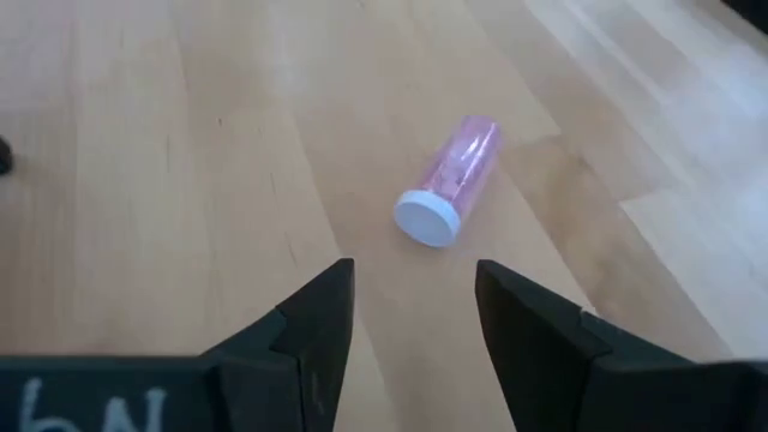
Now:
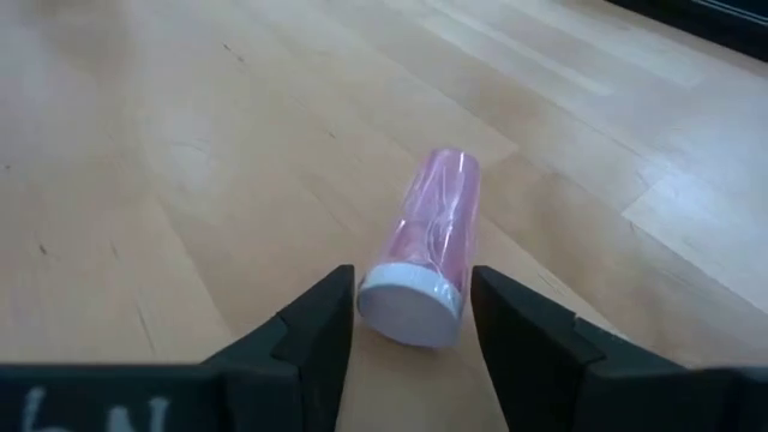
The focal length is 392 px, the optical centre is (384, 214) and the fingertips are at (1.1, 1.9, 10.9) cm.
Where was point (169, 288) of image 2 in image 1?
[288, 164]
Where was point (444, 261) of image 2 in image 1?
[457, 196]
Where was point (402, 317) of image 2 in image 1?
[421, 225]
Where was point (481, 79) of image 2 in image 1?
[561, 71]
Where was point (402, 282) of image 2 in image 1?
[425, 204]
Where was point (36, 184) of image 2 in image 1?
[214, 75]
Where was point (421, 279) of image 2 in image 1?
[438, 204]
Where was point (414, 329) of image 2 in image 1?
[427, 234]
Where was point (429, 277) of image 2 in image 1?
[443, 205]
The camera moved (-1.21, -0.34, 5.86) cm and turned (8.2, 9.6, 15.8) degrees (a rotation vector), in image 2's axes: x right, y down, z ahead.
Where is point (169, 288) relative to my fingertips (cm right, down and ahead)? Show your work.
Same point in image 1: (288, 164)
Lens distortion: small
Corrected for the turn = (288, 164) rotated by (-8.2, -9.6, -15.8) degrees = (213, 257)
Parallax in x = 213 - 169 = 44 px
Pixels from centre = 213 - 384 = -171 px
Depth = (focal length × move right - pixels from centre × move ahead) / parallax = (392 × (-1.21) - (-171) × 5.86) / 44 = (-474.32 - (-1002.06)) / 44 = 527.74 / 44 = 12.0 cm
Right of the camera = (x - centre x) × depth / focal length = (169 - 384) × 12.0 / 392 = -6.6 cm
Down from the camera = (y - centre y) × depth / focal length = (288 - 214) × 12.0 / 392 = 2.3 cm
Offset = (right, down, depth) - fingertips = (-6.6, 2.3, 12.0) - (1.1, 1.9, 10.9) = (-7.7, 0.4, 1.1) cm
Would closing now pinch that exact spot? no
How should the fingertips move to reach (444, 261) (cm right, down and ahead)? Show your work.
Same point in image 1: (457, 196)
Lens distortion: small
Corrected for the turn = (457, 196) rotated by (-8.2, -9.6, -15.8) degrees = (391, 241)
Parallax in x = 391 - 444 = -53 px
Pixels from centre = 391 - 384 = 7 px
Depth = (focal length × move right - pixels from centre × move ahead) / parallax = (392 × (-1.21) - 7 × 5.86) / (-53) = (-474.32 - 41.02) / (-53) = -515.34 / (-53) = 9.7 cm
Right of the camera = (x - centre x) × depth / focal length = (444 - 384) × 9.7 / 392 = 1.5 cm
Down from the camera = (y - centre y) × depth / focal length = (261 - 214) × 9.7 / 392 = 1.2 cm
Offset = (right, down, depth) - fingertips = (1.5, 1.2, 9.7) - (1.1, 1.9, 10.9) = (0.4, -0.7, -1.2) cm
Would closing now pinch that exact spot? maybe
